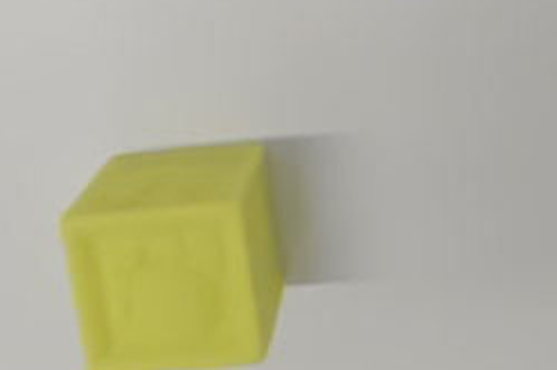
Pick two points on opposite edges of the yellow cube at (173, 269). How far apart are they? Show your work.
Real span ≈ 7.2 cm
Opposite edges: (159, 153), (186, 367)
Apparent span = √((186 − 159)² + (367 − 153)²) = 216 px
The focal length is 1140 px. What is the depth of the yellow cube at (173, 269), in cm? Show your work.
Depth = focal length × real span / apparent span = 1140 × 7.2 / 216 = 38.0 cm
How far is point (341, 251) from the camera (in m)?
0.400
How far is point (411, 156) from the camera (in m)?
0.391
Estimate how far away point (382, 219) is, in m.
0.397
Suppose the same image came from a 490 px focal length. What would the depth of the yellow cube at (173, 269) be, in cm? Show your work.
Depth = focal length × real span / apparent span = 490 × 7.2 / 216 = 16.3 cm
